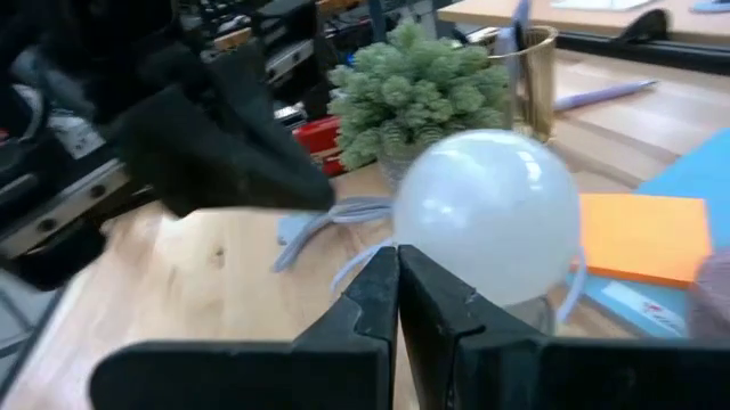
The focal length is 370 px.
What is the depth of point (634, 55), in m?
0.444
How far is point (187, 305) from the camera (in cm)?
33.1
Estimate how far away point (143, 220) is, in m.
0.515
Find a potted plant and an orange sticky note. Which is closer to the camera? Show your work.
Potted plant: pixel (422, 85), depth: about 27.1 cm
Orange sticky note: pixel (645, 231), depth: about 23.2 cm
Compare the depths: 23.2 < 27.1
Closer to the camera: orange sticky note
